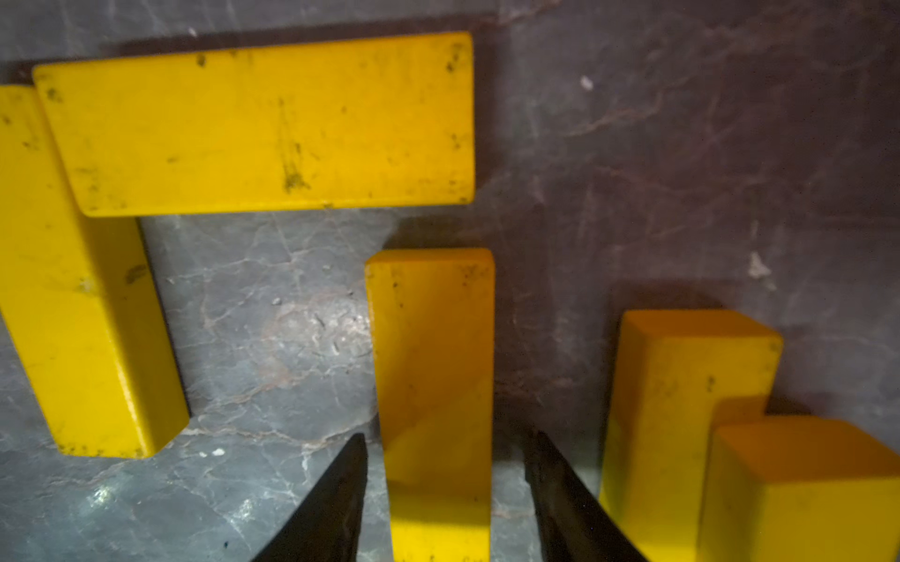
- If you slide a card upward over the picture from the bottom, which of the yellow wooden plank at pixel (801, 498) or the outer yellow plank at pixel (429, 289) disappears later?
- the outer yellow plank
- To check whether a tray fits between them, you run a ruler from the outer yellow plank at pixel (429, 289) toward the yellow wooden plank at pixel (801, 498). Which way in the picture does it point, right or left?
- right
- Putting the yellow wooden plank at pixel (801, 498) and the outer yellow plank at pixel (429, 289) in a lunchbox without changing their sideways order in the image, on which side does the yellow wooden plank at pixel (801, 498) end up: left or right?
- right
